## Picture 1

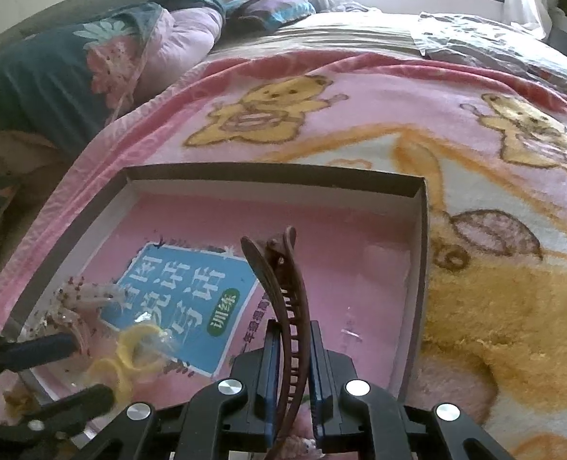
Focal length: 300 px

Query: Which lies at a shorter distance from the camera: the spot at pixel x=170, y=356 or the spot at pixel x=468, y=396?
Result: spot at pixel x=468, y=396
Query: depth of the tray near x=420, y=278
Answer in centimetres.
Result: 13.6
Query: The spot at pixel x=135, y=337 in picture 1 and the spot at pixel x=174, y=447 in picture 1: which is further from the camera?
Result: spot at pixel x=135, y=337 in picture 1
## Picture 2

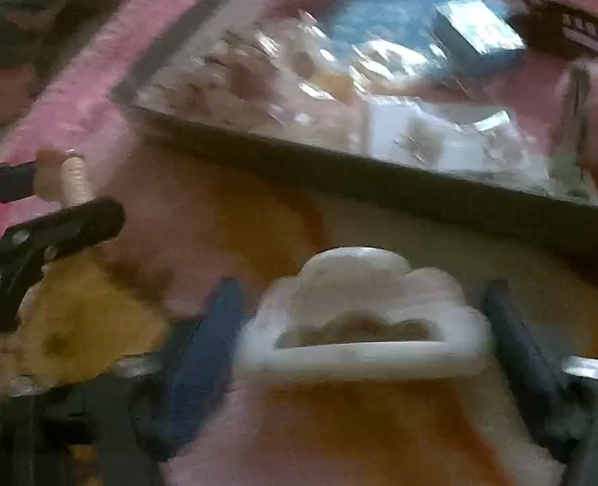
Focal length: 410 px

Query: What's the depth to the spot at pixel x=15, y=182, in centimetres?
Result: 18.7
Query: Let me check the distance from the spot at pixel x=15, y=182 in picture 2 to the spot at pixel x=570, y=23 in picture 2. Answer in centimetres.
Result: 29.5
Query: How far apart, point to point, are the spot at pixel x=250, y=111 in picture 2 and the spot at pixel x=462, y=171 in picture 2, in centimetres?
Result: 11.0
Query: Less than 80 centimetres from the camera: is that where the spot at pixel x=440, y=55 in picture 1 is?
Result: Yes
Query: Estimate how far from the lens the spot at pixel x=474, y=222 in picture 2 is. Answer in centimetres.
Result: 13.5
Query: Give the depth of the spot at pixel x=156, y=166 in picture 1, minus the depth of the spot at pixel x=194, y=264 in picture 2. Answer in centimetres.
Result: 9.2
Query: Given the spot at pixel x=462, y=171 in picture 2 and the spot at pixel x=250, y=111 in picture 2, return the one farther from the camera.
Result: spot at pixel x=250, y=111 in picture 2
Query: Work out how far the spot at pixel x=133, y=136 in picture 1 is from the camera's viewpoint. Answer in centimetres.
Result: 43.4
